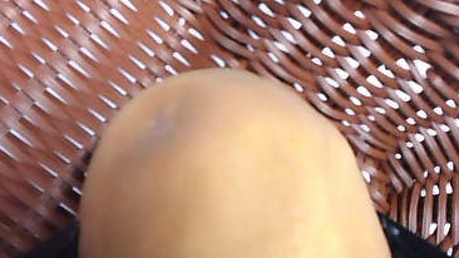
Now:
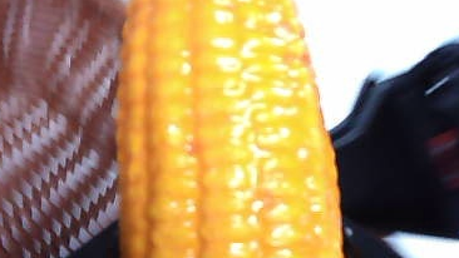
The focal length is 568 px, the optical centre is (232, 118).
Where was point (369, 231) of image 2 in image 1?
on the gripper
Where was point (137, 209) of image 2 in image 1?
moved
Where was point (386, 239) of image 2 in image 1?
on the gripper
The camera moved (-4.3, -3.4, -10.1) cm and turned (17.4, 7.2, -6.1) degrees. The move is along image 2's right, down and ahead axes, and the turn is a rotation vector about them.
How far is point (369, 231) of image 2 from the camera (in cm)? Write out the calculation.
Same point in image 1: it moves with the camera, so can't triangulate
Depth by eye ≈ 12.1 cm
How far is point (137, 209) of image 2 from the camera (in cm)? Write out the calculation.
Same point in image 1: it moved, so can't triangulate
Depth by eye ≈ 10.0 cm
